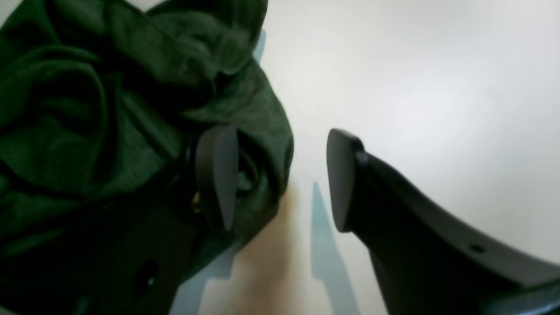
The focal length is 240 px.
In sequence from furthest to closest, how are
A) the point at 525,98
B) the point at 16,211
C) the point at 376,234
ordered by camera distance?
the point at 525,98 → the point at 16,211 → the point at 376,234

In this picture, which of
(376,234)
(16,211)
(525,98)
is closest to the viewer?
(376,234)

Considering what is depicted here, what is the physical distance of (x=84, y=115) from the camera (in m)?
0.117

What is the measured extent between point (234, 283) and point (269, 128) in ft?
0.275

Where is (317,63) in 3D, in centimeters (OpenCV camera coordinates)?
(2.5, -6.4, 16.3)

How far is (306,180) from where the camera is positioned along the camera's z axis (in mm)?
142

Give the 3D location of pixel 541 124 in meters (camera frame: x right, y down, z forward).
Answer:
(0.170, -0.022, 0.153)

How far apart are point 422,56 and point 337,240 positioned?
5.47 inches

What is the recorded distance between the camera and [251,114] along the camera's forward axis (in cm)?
11.7

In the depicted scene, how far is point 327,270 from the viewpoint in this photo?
13.0cm

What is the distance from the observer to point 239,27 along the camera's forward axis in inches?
5.05

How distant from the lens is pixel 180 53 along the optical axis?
0.381 feet

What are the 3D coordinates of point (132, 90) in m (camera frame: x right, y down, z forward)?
(-0.075, -0.034, 0.121)

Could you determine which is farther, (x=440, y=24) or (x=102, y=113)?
(x=440, y=24)

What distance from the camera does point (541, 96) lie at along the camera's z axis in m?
0.159

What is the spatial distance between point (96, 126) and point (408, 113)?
0.175 metres

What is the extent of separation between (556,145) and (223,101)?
0.680 ft

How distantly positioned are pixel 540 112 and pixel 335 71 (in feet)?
0.454

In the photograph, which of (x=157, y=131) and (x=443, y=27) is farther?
(x=443, y=27)

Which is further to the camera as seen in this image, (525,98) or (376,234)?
(525,98)

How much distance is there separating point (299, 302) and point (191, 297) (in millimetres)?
56

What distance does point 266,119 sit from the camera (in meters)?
0.116

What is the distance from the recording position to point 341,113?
153 millimetres
